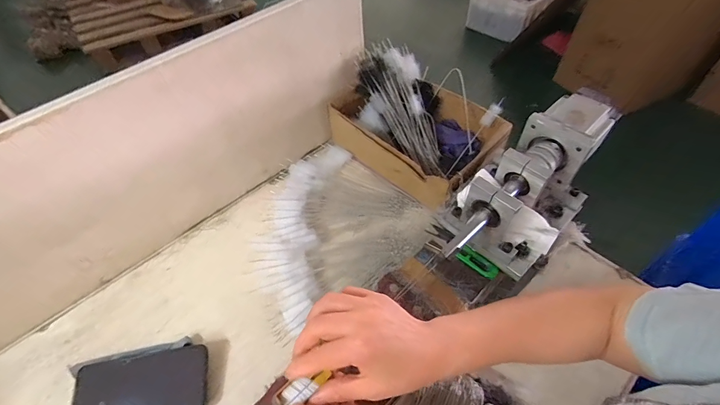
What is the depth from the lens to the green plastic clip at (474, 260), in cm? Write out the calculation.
Edge pixels: (459, 250), (496, 276)
Physical size parallel to the image plane ≈ 6.2 cm
Apparent size = √((496 − 459)² + (276 − 250)²) = 45 px
Focal length ≈ 360 px
Distance from the camera = focal length × physical size / apparent size = 360 × 6.2 / 45 = 49.6 cm
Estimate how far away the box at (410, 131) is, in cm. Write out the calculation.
Edge pixels: (357, 58), (492, 154)
Physical size parallel to the image plane ≈ 29.9 cm
Apparent size = √((492 − 357)² + (154 − 58)²) = 166 px
Distance from the camera = focal length × physical size / apparent size = 360 × 29.9 / 166 = 64.8 cm
